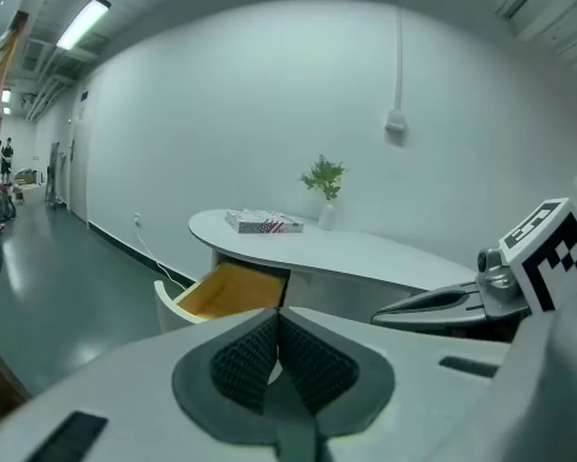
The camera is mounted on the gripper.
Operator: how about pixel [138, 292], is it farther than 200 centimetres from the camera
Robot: No.
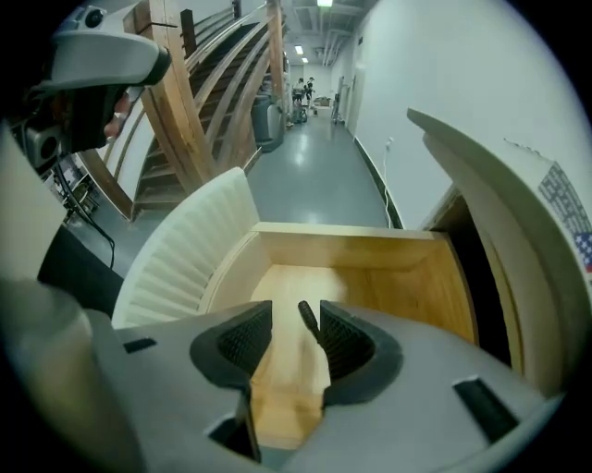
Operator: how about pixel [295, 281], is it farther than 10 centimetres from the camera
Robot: Yes.
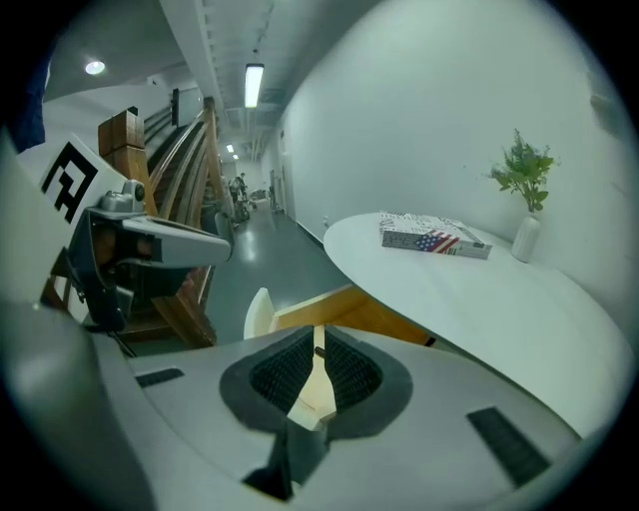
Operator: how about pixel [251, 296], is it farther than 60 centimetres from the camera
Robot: Yes.
